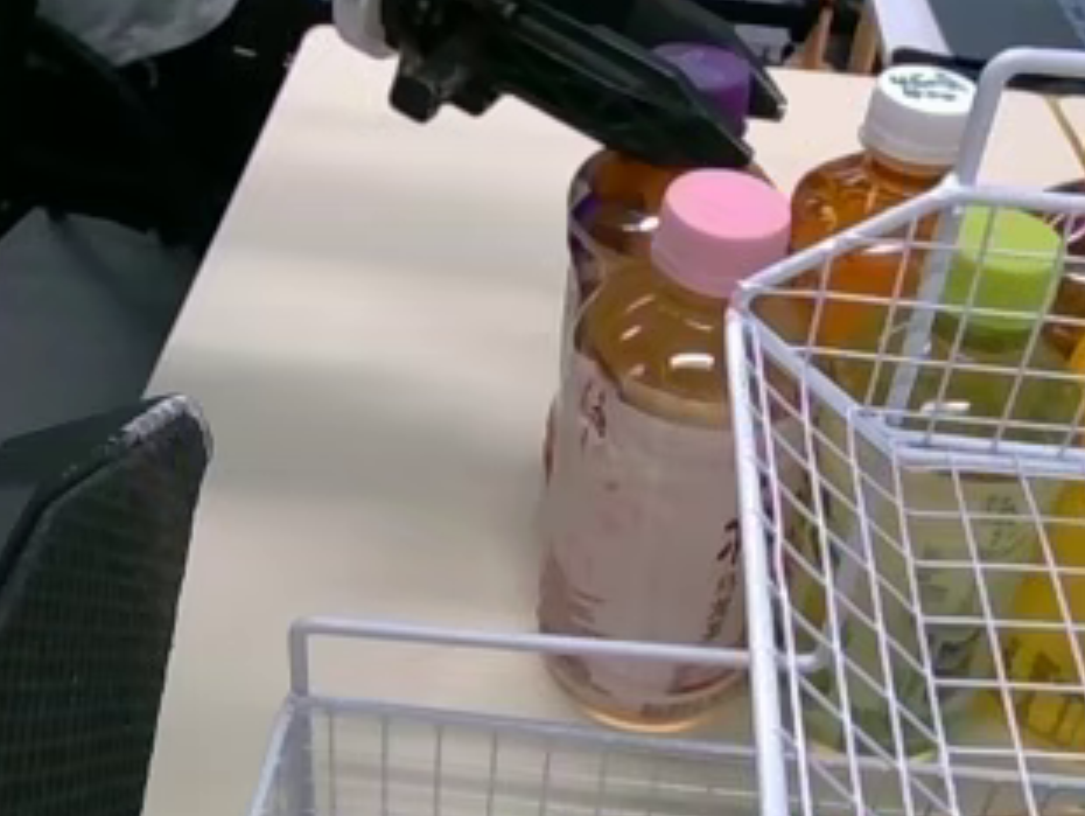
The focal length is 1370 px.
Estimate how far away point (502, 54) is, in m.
0.355
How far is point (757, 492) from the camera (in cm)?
19.4
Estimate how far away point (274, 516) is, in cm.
40.9
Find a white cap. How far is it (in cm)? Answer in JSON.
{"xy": [922, 103], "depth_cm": 34.8}
